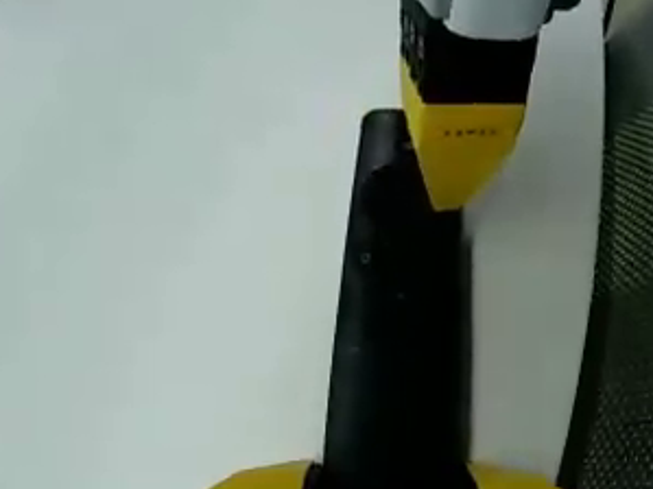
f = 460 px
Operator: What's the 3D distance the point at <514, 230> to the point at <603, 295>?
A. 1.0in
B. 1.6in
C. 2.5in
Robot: B.
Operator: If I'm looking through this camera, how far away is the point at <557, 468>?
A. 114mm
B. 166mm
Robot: A.
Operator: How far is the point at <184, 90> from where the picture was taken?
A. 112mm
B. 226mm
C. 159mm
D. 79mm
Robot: B.
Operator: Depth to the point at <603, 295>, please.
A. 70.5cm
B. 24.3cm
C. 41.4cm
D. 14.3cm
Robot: D.
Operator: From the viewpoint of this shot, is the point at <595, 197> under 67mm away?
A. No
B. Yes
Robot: A.
